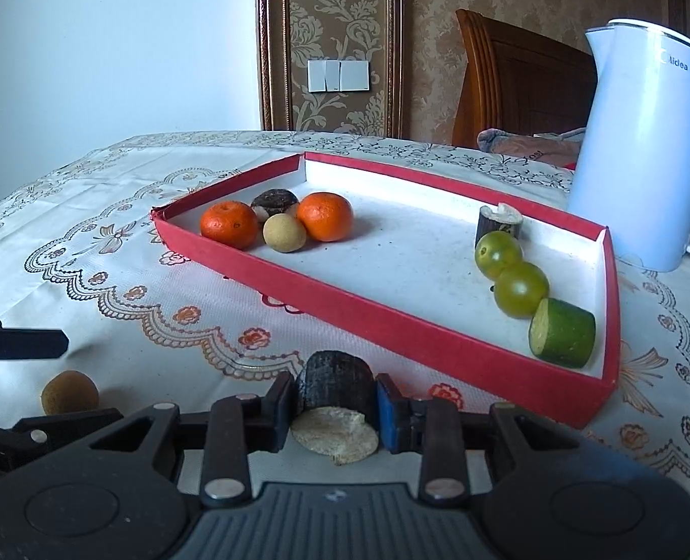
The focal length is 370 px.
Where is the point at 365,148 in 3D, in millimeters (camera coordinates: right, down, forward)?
(33, -201, 551)

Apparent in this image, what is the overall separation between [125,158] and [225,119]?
15.53 inches

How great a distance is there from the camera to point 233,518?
1.84 inches

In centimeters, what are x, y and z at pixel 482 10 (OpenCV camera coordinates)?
(48.1, -93.4, 98.9)

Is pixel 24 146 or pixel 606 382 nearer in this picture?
pixel 606 382

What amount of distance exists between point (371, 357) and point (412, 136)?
3.623ft

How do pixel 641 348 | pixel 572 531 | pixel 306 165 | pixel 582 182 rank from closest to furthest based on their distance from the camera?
pixel 572 531 → pixel 641 348 → pixel 582 182 → pixel 306 165

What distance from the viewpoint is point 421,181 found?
337 mm

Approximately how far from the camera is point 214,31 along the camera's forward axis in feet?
2.542

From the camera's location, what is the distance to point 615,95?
25.3 cm

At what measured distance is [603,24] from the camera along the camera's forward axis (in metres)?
1.179

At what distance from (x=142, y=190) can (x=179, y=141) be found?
0.972 feet

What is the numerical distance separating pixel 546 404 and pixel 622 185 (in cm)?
25.2

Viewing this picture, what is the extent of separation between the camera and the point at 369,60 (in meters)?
0.923

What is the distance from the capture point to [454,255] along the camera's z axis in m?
0.274

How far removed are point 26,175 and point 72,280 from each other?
1093 mm

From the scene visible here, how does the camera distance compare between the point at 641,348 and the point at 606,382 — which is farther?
the point at 641,348

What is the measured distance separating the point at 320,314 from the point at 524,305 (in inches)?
4.62

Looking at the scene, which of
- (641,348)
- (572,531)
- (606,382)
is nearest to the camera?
(572,531)

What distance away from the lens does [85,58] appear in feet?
2.373

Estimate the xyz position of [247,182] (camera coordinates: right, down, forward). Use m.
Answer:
(-0.093, -0.095, 0.347)

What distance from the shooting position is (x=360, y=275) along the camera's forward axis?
0.833 feet

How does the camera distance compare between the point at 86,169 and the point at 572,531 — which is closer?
the point at 572,531
